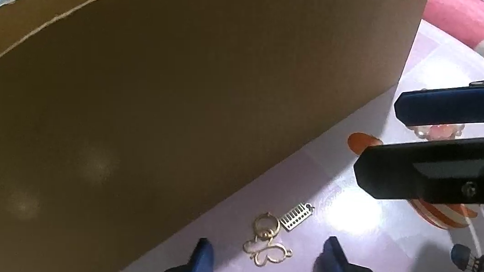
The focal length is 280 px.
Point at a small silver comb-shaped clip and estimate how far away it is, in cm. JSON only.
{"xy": [295, 216], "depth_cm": 13.9}
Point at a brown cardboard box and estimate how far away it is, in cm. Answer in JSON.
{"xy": [113, 102], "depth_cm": 6.3}
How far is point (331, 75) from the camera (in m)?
0.13
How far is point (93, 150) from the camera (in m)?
0.07
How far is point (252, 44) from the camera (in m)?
0.08
